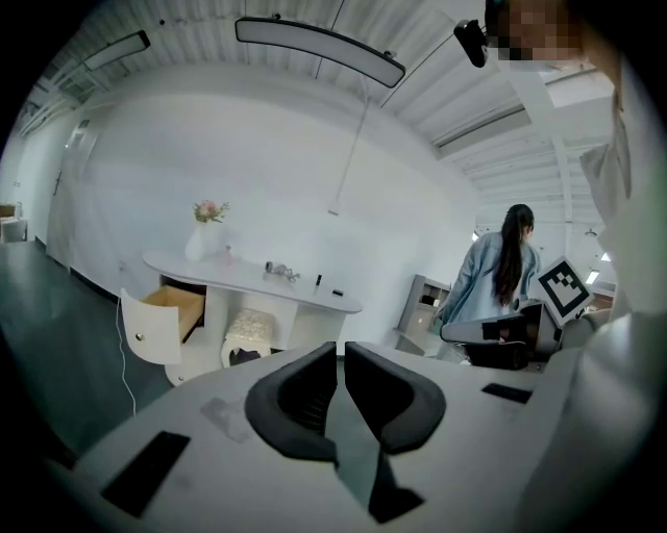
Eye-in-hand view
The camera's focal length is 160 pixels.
depth to pixel (453, 189):
1.60 meters
pixel (453, 206) vs pixel (375, 189) nearer:
Pixel (375, 189)
pixel (356, 149) range from camera:
1.18 meters
